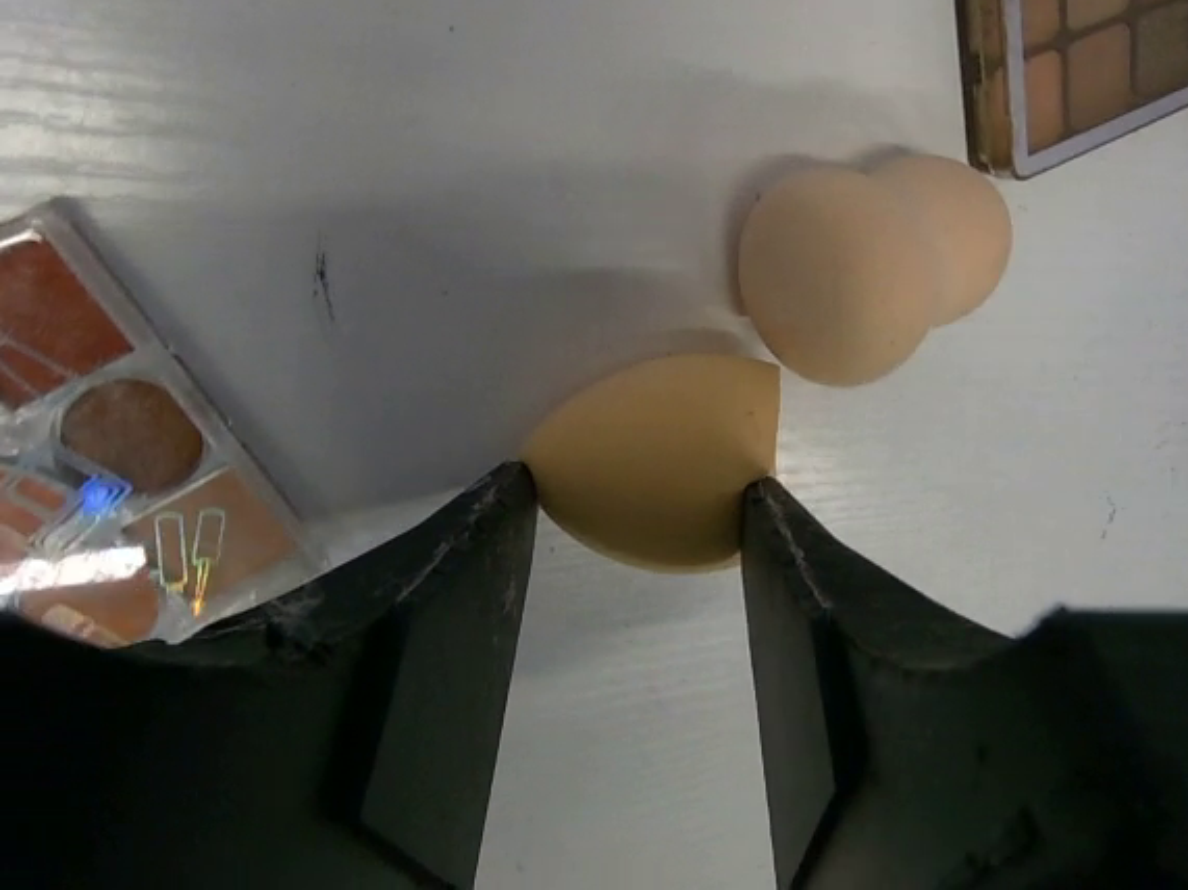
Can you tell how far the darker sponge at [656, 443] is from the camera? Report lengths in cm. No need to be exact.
Its depth is about 14 centimeters.
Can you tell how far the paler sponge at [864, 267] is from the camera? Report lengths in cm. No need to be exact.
Its depth is about 13 centimeters.
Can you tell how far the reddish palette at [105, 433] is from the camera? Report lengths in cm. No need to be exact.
Its depth is about 12 centimeters.
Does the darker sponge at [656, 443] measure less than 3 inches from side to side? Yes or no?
Yes
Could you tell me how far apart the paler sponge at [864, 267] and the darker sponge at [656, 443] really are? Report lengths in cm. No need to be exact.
5 centimeters
